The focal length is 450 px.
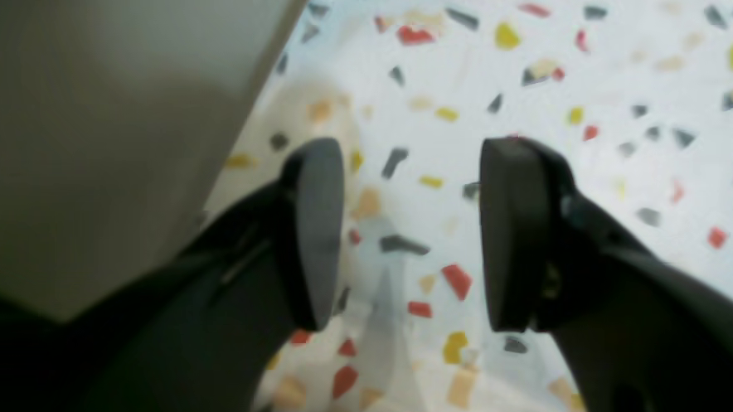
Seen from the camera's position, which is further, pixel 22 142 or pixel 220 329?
pixel 22 142

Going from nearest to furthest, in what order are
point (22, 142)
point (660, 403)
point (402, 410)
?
point (660, 403) < point (402, 410) < point (22, 142)

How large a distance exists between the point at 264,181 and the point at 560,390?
142 mm

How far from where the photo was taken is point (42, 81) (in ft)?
0.70

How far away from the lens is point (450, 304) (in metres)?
0.18

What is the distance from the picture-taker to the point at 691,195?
168 mm

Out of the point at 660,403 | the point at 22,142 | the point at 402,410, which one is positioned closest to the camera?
the point at 660,403

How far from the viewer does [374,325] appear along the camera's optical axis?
0.18 m

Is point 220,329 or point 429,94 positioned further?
point 429,94

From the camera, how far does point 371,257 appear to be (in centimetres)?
18.2

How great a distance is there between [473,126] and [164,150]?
0.430 feet

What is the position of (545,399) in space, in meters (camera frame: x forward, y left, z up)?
(0.166, -0.068, -0.074)

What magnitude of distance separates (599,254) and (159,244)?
0.17 metres

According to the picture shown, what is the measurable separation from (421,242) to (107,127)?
14.4 centimetres

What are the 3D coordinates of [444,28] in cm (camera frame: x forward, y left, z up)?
(19.3, -3.4, 7.8)

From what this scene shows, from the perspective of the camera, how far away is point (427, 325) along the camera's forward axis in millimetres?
176

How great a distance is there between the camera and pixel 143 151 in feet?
0.67

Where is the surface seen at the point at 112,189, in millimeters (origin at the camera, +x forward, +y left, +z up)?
(203, 105, 7)

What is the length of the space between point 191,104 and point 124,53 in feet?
0.13

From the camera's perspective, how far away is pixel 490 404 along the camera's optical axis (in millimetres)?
167

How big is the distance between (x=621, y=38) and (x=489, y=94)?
0.06m

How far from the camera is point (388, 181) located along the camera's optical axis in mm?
186

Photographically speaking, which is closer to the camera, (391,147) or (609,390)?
(609,390)
